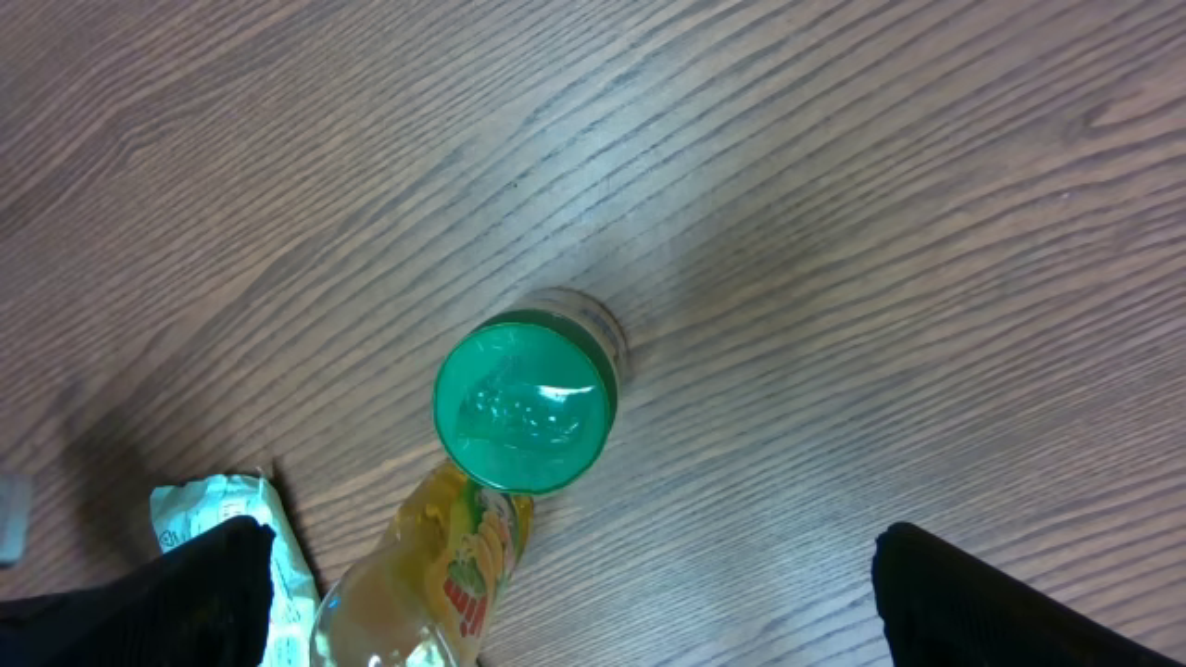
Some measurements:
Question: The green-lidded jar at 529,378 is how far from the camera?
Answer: The camera is 8.2 in from the green-lidded jar at 529,378.

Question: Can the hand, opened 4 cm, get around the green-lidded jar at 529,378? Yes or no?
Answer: no

